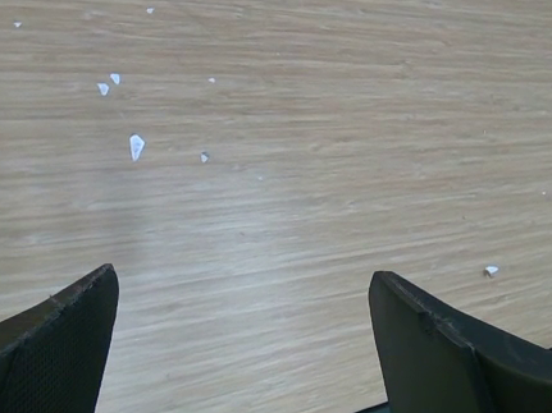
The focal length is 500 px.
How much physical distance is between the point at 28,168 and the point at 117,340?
0.121m

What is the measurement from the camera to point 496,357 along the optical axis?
0.081m

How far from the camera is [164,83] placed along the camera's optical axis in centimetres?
33.2

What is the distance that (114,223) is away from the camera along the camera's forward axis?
1.044ft

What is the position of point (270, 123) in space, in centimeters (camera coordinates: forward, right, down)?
(36.9, -0.4, -6.1)

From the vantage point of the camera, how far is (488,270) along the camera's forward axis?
18.74 inches

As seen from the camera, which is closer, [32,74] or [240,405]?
[32,74]

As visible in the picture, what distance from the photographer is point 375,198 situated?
0.414 metres

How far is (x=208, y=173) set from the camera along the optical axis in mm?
347

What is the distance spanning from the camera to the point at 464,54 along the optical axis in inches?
18.01

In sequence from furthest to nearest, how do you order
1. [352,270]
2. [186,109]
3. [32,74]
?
[352,270] > [186,109] > [32,74]

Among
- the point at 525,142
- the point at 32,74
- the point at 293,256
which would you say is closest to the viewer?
the point at 32,74

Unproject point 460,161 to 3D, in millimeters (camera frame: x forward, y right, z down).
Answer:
(457, 165, -40)

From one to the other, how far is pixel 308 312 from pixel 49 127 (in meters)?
0.225

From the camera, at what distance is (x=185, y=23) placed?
338mm

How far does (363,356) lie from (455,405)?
336 mm

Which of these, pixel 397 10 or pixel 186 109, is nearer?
pixel 186 109

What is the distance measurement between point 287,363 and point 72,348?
11.44 inches

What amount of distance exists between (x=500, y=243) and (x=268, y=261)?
0.246 metres

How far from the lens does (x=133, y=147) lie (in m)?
0.323

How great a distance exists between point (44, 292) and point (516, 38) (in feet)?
1.537

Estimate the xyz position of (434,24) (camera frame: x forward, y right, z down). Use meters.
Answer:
(0.441, 0.137, -0.157)

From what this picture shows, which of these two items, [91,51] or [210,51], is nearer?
[91,51]
